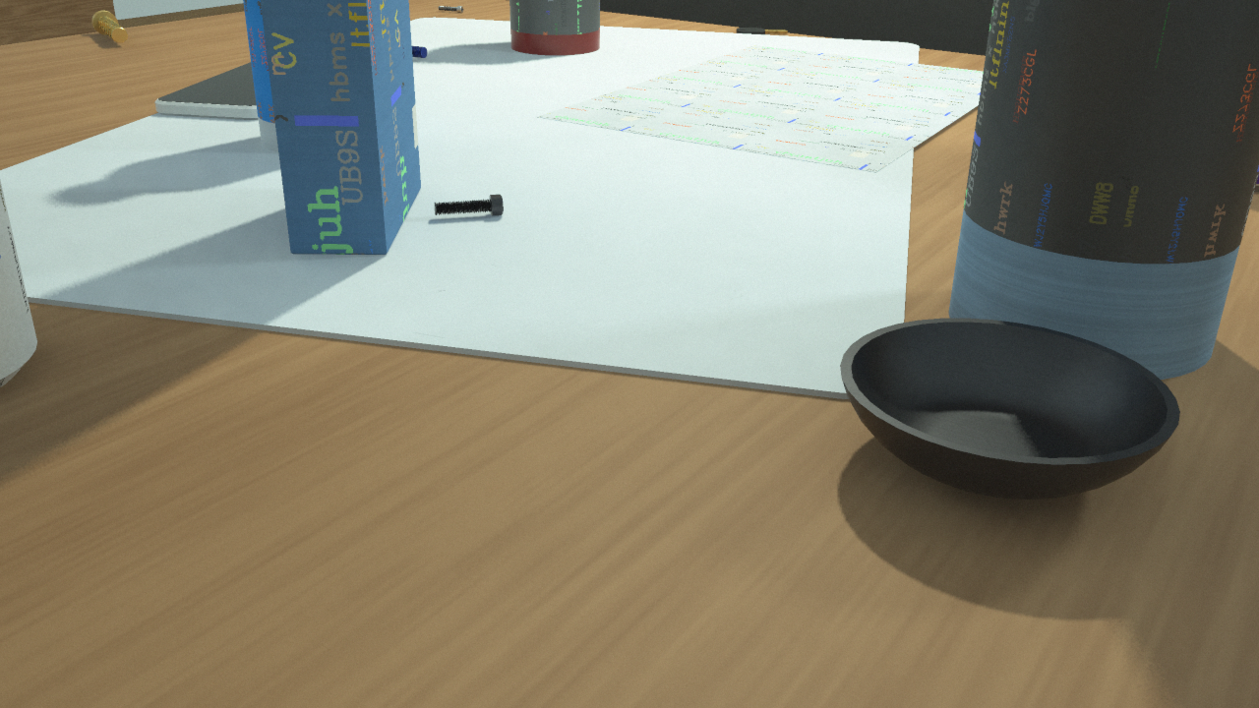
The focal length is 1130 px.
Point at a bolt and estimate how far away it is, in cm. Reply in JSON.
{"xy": [471, 206], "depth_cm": 49.1}
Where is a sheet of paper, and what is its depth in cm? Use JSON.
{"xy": [792, 105], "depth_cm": 70.3}
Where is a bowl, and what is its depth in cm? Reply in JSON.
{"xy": [1007, 405], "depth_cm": 33.3}
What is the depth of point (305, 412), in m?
0.33
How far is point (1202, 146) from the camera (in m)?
0.33
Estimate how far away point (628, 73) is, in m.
0.79
